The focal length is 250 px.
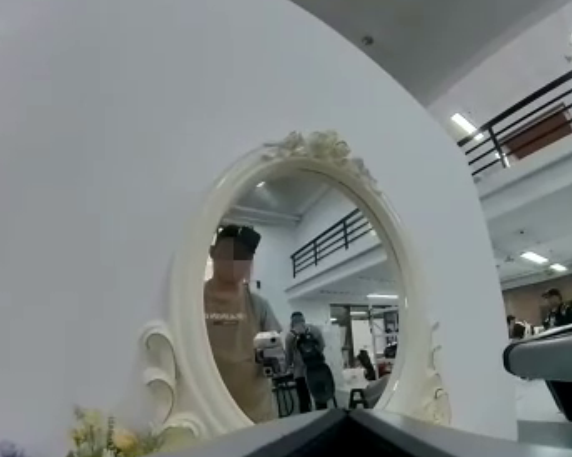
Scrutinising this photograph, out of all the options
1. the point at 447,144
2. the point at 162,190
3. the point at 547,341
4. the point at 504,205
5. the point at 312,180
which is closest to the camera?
the point at 547,341

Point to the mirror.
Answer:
(299, 299)

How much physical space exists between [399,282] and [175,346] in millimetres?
529

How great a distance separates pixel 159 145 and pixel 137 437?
1.614 feet

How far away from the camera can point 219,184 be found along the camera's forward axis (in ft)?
1.541

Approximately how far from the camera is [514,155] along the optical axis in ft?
8.293

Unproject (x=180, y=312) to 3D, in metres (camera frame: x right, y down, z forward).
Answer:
(-0.158, 0.117, 0.357)

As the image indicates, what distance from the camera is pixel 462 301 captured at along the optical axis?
655mm

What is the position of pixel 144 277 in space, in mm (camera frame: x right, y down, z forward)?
(-228, 69, 390)

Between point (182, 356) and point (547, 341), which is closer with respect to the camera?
point (547, 341)

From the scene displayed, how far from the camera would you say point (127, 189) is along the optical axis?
445 mm

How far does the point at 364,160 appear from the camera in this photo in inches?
27.28

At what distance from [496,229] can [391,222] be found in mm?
3677

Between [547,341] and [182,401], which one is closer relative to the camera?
[547,341]

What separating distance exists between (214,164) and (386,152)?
53.3cm

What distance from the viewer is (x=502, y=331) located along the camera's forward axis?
732 millimetres

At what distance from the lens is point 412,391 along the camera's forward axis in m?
0.434

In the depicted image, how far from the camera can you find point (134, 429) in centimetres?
26.7
